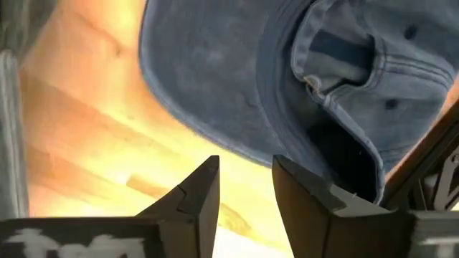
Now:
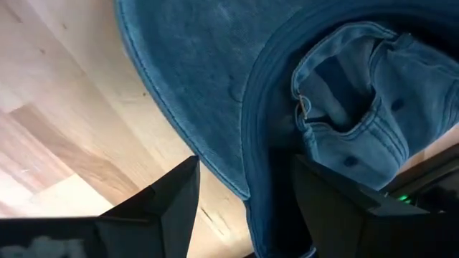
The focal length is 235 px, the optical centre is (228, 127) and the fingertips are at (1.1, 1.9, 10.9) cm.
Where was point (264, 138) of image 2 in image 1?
[297, 124]
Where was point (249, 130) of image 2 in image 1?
[278, 124]
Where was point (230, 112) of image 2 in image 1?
[257, 118]
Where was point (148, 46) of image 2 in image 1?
[178, 103]
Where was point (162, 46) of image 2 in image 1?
[190, 99]
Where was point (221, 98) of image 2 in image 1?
[245, 112]
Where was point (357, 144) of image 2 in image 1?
[384, 87]
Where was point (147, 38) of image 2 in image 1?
[175, 98]
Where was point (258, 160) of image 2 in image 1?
[299, 143]
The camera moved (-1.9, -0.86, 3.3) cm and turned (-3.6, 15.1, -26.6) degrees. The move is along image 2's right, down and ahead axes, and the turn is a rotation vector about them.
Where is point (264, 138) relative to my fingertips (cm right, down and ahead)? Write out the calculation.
In image 1: (297, 124)
Lens distortion: small
With the camera's turn undone = (297, 124) rotated by (3.6, -15.1, 26.6) degrees = (233, 126)
Parallax in x = 233 - 264 = -31 px
Pixels from centre = 233 - 228 = 5 px
Depth = (focal length * move right - pixels from centre * move ahead) / parallax = (235 * (-1.9) - 5 * 3.3) / (-31) = (-446.5 - 16.5) / (-31) = -463 / (-31) = 14.9 cm
Right of the camera = (x - centre x) * depth / focal length = (264 - 228) * 14.9 / 235 = 2.3 cm
Down from the camera = (y - centre y) * depth / focal length = (138 - 127) * 14.9 / 235 = 0.7 cm
Offset = (right, down, depth) - fingertips = (2.3, 0.7, 14.9) - (1.1, 1.9, 10.9) = (1.2, -1.2, 4.0) cm
Would closing now pinch that exact spot? no
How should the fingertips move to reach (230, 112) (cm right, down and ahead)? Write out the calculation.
In image 1: (257, 118)
Lens distortion: small
With the camera's turn undone = (257, 118) rotated by (3.6, -15.1, 26.6) degrees = (201, 103)
Parallax in x = 201 - 230 = -29 px
Pixels from centre = 201 - 228 = -27 px
Depth = (focal length * move right - pixels from centre * move ahead) / parallax = (235 * (-1.9) - (-27) * 3.3) / (-29) = (-446.5 - (-89.1)) / (-29) = -357.4 / (-29) = 12.3 cm
Right of the camera = (x - centre x) * depth / focal length = (230 - 228) * 12.3 / 235 = 0.1 cm
Down from the camera = (y - centre y) * depth / focal length = (112 - 127) * 12.3 / 235 = -0.8 cm
Offset = (right, down, depth) - fingertips = (0.1, -0.8, 12.3) - (1.1, 1.9, 10.9) = (-1.0, -2.7, 1.4) cm
Would closing now pinch that exact spot? no
